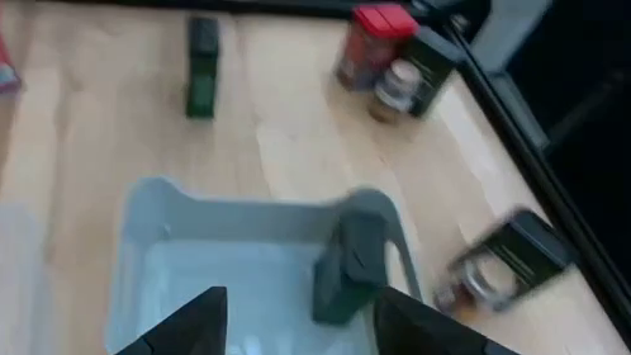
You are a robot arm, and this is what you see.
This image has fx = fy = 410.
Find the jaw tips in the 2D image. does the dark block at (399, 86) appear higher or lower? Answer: Higher
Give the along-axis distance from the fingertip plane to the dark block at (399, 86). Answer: Roughly 36.6 cm
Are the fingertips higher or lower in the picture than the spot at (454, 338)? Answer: Higher
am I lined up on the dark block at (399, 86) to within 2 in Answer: No
